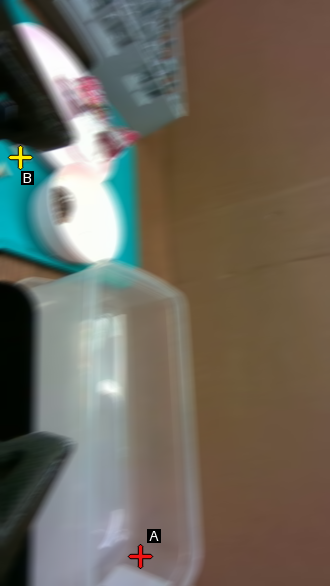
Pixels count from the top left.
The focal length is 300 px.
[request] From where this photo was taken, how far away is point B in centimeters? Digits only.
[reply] 31.9
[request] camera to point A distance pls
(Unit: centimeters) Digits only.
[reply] 34.6
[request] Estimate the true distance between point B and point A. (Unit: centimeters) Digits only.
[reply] 47.4
